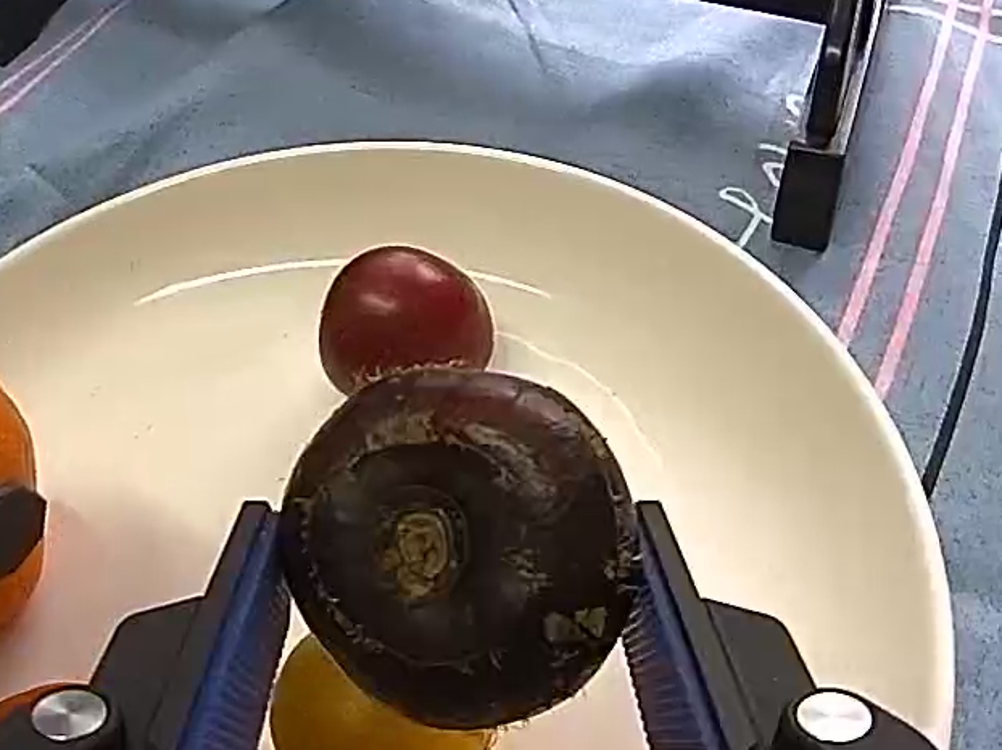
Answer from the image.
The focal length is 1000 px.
From the image, the width of the dark purple-brown round fruit is estimated at 4.0 cm.
Of the plate and the dark purple-brown round fruit, the camera is closer to the dark purple-brown round fruit.
As the crow flies, the plate at (774, 407) to the dark purple-brown round fruit at (459, 544) is 11.4 cm.
